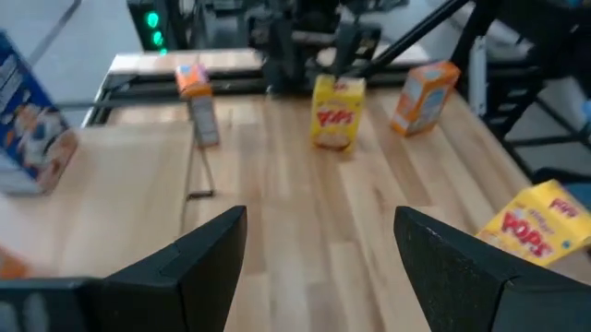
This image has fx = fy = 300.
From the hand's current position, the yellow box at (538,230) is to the right.
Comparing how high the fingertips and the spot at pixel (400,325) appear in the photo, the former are higher.
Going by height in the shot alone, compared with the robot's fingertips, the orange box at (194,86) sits higher.
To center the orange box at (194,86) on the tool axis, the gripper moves 16.2 cm left and 2.0 cm up.
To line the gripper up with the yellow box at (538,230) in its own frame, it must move 12.2 cm down.
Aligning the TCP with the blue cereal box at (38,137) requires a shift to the left.
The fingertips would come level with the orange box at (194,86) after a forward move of 35.3 cm.
